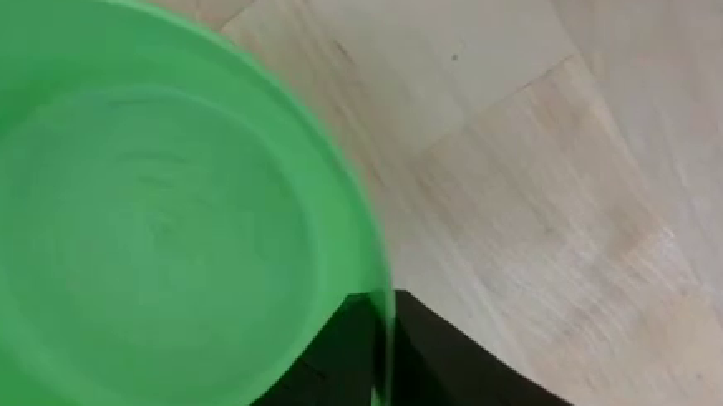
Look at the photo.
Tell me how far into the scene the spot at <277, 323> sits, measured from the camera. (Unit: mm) It's roughly 138 mm from the lens.
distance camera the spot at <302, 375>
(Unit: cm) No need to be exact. 7 cm or so.
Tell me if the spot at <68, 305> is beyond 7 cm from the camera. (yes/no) Yes.
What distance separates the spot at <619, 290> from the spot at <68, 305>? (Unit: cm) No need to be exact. About 14 cm apart.
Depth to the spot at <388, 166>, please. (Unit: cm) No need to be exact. Approximately 13 cm.
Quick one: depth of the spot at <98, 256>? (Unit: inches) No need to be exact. 5 in.
